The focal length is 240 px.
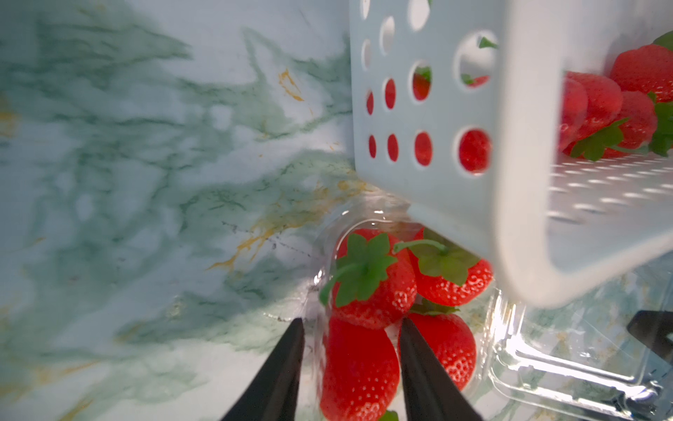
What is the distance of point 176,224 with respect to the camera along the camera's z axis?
8.9 centimetres

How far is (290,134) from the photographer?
98 mm

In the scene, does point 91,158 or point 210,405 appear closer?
point 91,158

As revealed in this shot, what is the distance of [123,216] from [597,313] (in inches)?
15.84

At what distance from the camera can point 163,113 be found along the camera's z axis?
8.1 centimetres

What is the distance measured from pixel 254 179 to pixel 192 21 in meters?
0.05

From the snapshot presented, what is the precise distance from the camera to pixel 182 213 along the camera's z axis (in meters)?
0.09

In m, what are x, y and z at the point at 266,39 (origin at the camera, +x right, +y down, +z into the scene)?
(-0.030, -0.056, 0.089)

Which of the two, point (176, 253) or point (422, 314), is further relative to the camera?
point (422, 314)

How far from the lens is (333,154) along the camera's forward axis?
0.11 m

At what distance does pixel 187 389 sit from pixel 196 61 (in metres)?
0.12

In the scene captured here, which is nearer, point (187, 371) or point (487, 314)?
point (187, 371)

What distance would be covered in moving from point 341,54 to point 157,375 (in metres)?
0.14

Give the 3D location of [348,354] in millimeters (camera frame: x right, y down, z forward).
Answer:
(1, 62, 100)

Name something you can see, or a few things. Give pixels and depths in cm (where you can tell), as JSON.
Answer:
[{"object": "clear clamshell container", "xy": [510, 350]}, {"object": "white perforated basket", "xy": [430, 109], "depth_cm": 5.4}]

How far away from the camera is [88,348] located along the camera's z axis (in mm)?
85

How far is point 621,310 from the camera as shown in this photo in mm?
280

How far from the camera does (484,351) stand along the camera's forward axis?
0.18 m
